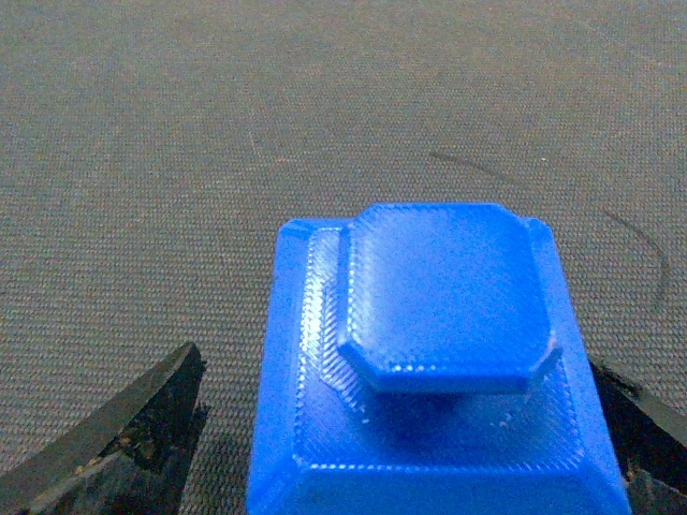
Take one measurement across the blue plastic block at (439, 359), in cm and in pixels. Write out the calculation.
Physical span ≈ 5.3 cm
Endpoints: (264, 359), (585, 359)
Apparent span = 585 - 264 = 321 px
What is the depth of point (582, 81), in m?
0.204
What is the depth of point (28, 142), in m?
0.181
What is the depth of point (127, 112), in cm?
19.2
